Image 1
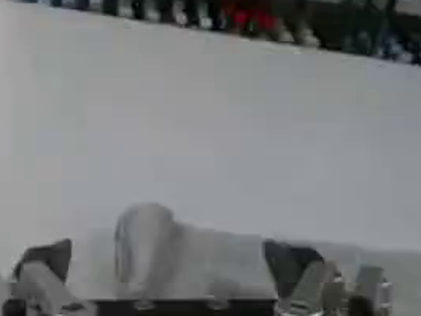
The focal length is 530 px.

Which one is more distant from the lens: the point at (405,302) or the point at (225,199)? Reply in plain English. My answer is the point at (225,199).
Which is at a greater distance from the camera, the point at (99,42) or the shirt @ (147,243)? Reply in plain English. The point at (99,42), it's more distant.
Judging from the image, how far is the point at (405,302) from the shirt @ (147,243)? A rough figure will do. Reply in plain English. It's about 0.14 m.
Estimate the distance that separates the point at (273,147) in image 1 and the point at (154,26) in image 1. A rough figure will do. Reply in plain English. Looks like 0.25 m.
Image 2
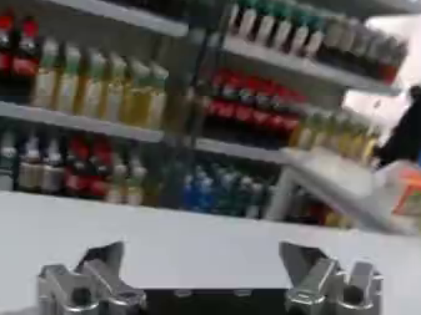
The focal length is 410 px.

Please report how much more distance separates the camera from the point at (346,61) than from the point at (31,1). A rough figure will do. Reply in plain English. The gap is 0.27 m.
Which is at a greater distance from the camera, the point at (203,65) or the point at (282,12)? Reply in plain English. The point at (282,12).
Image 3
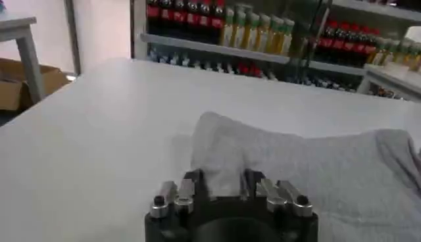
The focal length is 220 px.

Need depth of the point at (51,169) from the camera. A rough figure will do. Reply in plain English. Approximately 0.22 m.
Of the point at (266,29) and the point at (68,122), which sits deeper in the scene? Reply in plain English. That's the point at (266,29).
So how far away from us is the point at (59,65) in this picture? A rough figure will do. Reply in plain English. That's 1.88 m.
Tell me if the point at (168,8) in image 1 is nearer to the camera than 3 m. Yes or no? yes
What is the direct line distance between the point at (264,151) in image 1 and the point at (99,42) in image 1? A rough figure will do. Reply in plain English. About 0.22 m apart.
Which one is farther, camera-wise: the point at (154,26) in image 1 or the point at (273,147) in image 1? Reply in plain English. the point at (154,26) in image 1
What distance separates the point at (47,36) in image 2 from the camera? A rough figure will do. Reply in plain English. That's 1.31 m.
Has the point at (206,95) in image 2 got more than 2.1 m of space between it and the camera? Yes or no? no
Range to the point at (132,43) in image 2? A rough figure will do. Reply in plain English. The camera is 1.61 m from the point at (132,43) in image 2.
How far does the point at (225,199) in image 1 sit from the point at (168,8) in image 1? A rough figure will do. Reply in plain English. Looks like 1.21 m.
